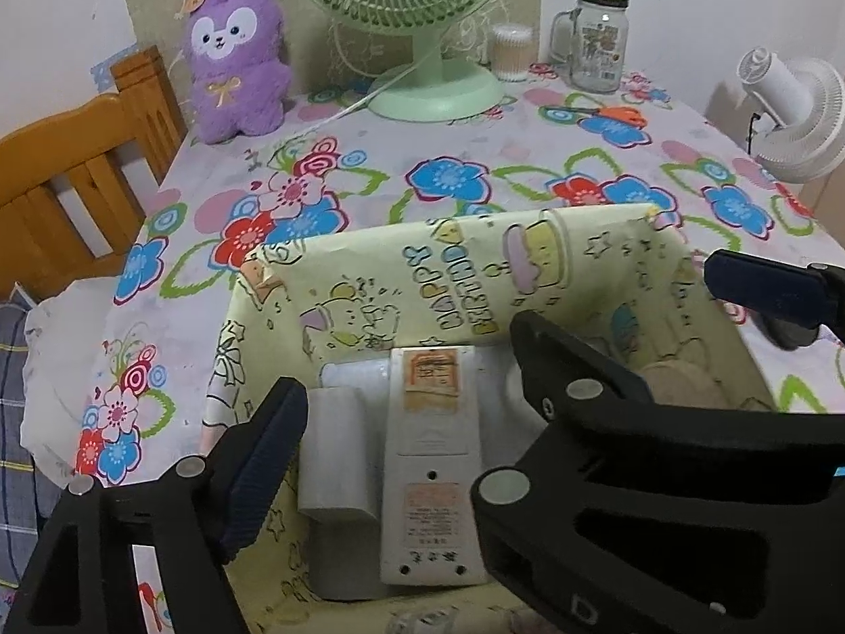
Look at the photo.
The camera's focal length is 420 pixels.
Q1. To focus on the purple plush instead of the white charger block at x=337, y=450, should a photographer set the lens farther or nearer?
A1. Farther.

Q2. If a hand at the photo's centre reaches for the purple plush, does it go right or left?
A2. Left.

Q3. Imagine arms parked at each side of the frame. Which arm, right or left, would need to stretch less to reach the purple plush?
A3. Left.

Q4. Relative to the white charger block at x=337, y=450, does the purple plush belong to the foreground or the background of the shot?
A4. The background.

